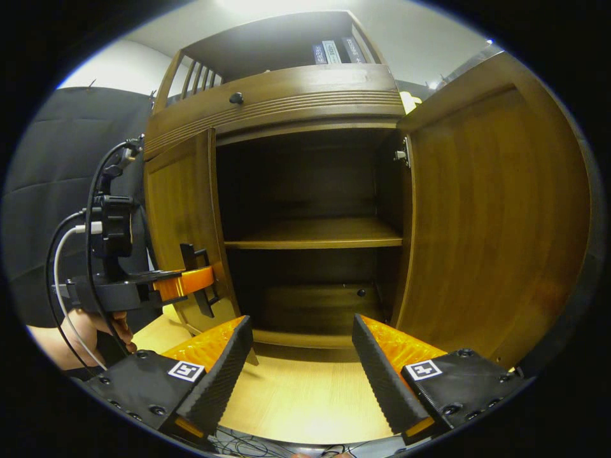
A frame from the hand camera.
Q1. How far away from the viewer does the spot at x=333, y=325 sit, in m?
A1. 0.492 m

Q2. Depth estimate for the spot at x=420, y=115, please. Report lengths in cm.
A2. 18.9 cm

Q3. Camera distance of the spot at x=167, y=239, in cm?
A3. 36.2 cm

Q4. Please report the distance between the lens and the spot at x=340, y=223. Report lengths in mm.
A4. 502 mm

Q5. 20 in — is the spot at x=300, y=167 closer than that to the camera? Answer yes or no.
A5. no

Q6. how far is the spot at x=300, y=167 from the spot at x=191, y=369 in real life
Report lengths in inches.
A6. 26.1 in

